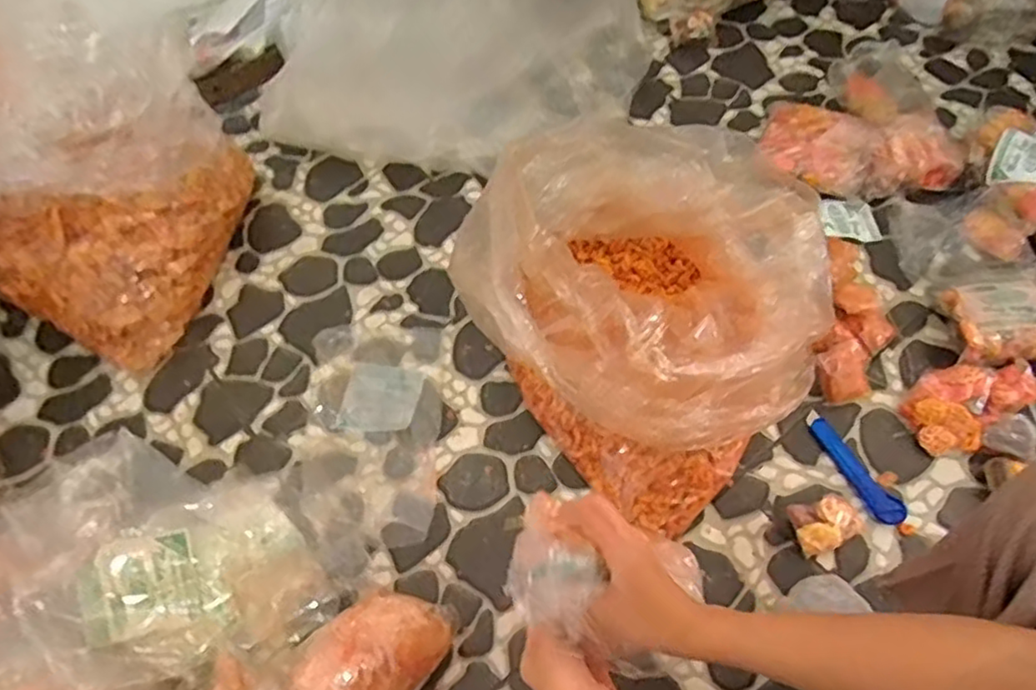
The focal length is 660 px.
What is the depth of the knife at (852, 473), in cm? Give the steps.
Edges: (807, 419), (903, 522)
Physical size parallel to the image plane ≈ 16.3 cm
Size in the image = sqrt((903 - 807)^2 + (522 - 419)^2) = 141 px
Depth = focal length * physical size / size in the image = 660 * 16.3 / 141 = 76.3 cm
